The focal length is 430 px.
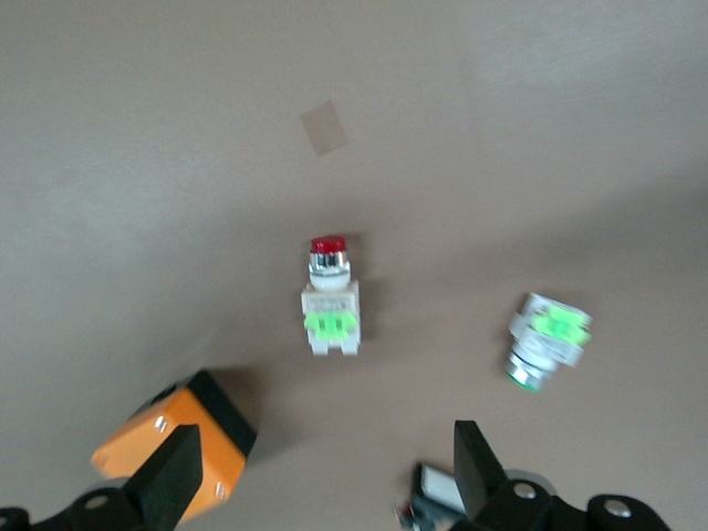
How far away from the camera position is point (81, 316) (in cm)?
33.9

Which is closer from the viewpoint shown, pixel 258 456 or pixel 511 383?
pixel 511 383

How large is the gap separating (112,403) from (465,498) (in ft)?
1.097

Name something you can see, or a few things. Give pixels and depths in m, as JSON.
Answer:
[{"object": "orange box", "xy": [222, 456], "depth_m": 0.308}]

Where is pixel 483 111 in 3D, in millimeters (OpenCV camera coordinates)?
(80, -101, 271)

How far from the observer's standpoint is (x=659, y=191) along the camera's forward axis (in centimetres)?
27.6

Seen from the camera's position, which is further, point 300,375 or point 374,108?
point 300,375

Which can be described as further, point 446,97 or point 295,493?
point 295,493

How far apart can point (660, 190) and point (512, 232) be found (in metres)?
0.096

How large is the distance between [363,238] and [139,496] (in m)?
0.216

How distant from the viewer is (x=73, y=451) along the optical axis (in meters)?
0.380

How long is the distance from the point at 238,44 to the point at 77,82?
0.376 feet

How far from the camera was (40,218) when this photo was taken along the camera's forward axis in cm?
31.7

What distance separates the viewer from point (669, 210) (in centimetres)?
27.9

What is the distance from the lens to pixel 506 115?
0.271 m

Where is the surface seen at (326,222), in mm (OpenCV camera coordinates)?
(-21, -33, 301)

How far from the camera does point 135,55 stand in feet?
0.913

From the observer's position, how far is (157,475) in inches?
4.62
